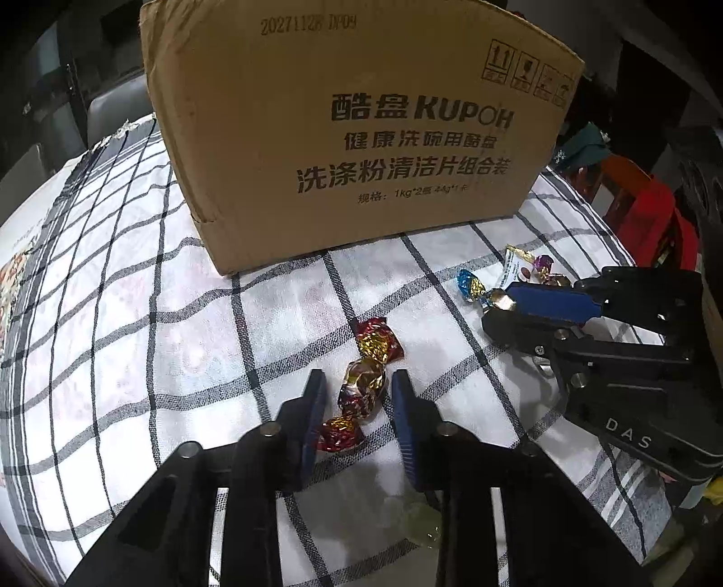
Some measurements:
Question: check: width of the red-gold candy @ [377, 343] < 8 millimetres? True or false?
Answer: false

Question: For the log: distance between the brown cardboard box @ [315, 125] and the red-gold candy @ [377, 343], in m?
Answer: 0.100 metres or so.

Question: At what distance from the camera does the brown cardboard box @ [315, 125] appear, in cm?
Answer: I'd estimate 9.1 centimetres.

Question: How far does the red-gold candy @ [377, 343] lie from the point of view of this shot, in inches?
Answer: That's 5.1 inches.

